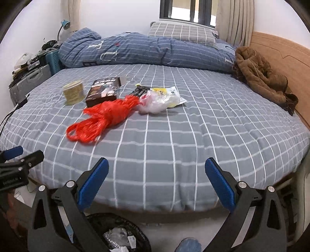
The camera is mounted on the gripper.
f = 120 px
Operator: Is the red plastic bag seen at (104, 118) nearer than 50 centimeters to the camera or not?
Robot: Yes
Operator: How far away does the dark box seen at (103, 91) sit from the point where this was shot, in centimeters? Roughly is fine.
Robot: 30 centimeters
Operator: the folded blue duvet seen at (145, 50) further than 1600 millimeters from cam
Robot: No
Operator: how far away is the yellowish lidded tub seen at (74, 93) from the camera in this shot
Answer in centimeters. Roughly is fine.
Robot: 30 centimeters
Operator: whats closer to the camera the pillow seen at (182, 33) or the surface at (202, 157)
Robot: The surface at (202, 157)
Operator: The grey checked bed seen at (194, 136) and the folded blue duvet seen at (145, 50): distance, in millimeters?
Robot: 748 millimeters
